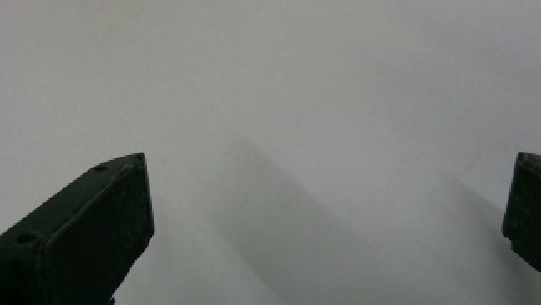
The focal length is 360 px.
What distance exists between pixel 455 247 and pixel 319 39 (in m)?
0.091

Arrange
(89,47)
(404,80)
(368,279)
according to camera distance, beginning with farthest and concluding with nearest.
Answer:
(89,47) → (404,80) → (368,279)

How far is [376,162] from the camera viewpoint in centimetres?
11.8

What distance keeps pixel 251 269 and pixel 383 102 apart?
72mm

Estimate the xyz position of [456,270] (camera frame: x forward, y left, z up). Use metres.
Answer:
(0.099, -0.052, -0.033)

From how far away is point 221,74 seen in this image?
0.147 m

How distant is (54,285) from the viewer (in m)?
0.059

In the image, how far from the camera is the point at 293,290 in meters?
0.107

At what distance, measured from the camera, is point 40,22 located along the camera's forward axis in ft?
0.614

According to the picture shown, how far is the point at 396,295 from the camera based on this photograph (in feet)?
0.329

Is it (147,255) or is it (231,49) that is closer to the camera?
(147,255)

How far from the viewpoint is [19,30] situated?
7.39 inches

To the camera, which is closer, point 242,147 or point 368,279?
point 368,279

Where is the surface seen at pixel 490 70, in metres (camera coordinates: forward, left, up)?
(0.122, -0.078, 0.029)

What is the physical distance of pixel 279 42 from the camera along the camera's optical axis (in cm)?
14.8

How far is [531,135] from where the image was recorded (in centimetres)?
11.0

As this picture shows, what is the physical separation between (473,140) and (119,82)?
140 mm

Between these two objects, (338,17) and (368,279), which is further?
(338,17)

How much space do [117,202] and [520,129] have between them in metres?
0.118

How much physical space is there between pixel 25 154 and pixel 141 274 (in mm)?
76

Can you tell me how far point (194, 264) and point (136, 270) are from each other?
1.9 cm

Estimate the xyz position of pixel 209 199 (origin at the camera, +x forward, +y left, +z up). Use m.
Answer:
(0.125, 0.020, -0.016)

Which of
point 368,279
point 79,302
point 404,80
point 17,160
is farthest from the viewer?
point 17,160
